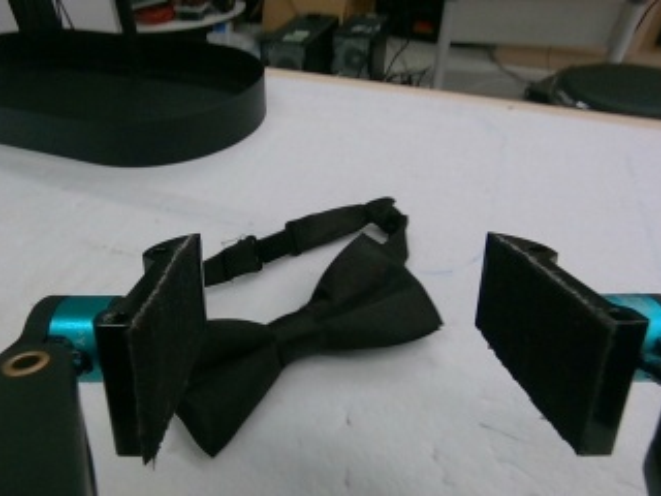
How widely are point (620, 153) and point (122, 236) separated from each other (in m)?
0.30

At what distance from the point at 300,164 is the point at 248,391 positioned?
163mm

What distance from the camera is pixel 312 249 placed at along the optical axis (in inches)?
8.39

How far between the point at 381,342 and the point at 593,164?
204mm

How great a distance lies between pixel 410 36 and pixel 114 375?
9.764 feet

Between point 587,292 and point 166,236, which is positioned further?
point 166,236

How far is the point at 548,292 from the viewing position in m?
0.08

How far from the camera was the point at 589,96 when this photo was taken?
95.8cm

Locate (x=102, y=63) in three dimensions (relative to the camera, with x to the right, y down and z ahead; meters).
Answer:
(-0.215, -0.174, 0.404)

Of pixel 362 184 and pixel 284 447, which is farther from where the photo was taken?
pixel 362 184

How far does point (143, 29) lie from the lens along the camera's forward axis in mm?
2471

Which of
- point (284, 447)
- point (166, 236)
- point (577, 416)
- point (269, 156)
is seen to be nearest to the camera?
point (577, 416)

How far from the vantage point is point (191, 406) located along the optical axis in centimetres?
13.8

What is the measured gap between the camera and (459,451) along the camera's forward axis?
141 millimetres

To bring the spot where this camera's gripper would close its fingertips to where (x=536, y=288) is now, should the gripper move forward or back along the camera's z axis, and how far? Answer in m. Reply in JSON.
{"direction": "back", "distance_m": 0.027}

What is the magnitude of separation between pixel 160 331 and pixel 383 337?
0.10 m

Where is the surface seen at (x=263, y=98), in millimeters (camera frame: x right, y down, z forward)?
(-47, -105, 310)

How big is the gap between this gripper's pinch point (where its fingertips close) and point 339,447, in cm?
6.2

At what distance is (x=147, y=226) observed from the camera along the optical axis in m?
0.22

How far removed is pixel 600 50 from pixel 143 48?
180.2 centimetres

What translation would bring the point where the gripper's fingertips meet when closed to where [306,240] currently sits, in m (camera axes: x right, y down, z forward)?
(-0.011, -0.010, 0.096)

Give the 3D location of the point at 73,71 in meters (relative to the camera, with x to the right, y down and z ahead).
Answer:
(-0.240, -0.165, 0.399)

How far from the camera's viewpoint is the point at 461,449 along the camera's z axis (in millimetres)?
142

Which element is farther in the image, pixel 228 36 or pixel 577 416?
pixel 228 36

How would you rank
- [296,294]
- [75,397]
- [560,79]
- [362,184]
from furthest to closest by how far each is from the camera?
[560,79] > [362,184] > [296,294] > [75,397]

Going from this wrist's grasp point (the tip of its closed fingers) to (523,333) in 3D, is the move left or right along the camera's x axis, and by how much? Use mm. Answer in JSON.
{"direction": "right", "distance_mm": 38}

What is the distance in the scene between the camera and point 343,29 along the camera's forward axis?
1.66 metres
